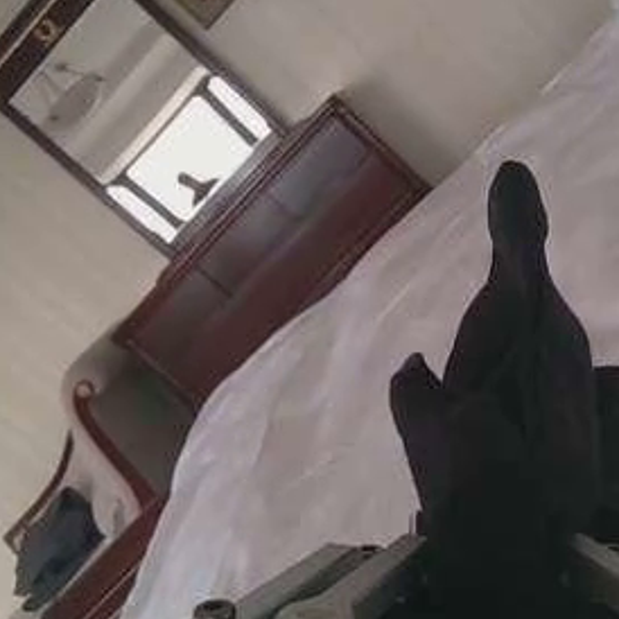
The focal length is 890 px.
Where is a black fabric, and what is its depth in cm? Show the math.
Pixel: (62, 541)
Edges: (14, 591), (89, 509)
Apparent span = √((89 − 14)² + (591 − 509)²) = 111 px
True span ≈ 41.1 cm
Depth = focal length × true span ÷ apparent span = 890 × 41.1 ÷ 111 = 329.5 cm
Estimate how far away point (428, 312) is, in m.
0.915
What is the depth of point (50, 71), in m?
3.259
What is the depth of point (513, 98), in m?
3.424
